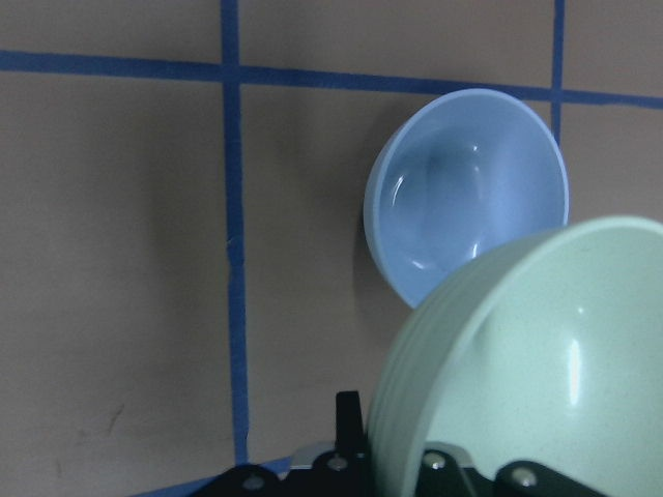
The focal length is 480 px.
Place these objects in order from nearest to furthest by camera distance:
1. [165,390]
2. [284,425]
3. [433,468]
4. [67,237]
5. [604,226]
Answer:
[433,468], [604,226], [67,237], [165,390], [284,425]

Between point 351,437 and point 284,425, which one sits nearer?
point 351,437

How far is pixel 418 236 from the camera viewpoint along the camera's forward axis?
320 millimetres

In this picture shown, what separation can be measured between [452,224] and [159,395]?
215 millimetres

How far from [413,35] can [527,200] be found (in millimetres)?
131

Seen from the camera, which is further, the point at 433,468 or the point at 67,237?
the point at 67,237

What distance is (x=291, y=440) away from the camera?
1.024 ft

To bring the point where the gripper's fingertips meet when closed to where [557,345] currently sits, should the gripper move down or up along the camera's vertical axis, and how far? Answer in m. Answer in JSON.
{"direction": "up", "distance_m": 0.021}

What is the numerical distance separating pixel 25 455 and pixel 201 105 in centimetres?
21.3

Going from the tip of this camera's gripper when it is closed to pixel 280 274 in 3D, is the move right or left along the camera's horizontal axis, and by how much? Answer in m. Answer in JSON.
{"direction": "left", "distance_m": 0.046}

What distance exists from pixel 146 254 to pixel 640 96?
1.304 feet

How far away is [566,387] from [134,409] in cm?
22.6

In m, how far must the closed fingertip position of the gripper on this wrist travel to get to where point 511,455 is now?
0.059

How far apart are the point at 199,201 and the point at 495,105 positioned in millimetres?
181

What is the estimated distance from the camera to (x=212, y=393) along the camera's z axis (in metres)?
0.290

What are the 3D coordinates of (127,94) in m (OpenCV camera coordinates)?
(-0.110, -0.083, 0.256)

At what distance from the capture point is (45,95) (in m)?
0.243

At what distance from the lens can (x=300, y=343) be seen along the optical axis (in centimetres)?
30.7

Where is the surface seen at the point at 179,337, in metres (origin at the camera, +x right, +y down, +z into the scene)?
(-0.090, 0.050, 0.279)

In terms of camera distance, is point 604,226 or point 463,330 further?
point 604,226

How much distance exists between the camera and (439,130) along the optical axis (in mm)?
296

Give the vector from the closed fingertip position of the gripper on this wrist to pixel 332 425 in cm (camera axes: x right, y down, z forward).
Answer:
(-1.4, 5.9, 16.1)

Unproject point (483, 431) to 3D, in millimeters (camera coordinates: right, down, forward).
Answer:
(54, 66, 174)

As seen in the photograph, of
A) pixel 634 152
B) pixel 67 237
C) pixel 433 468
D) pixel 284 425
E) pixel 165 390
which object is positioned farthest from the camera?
pixel 634 152

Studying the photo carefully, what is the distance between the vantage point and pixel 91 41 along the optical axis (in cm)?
24.8

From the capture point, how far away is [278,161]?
28.9 centimetres

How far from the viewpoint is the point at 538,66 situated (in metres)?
0.351
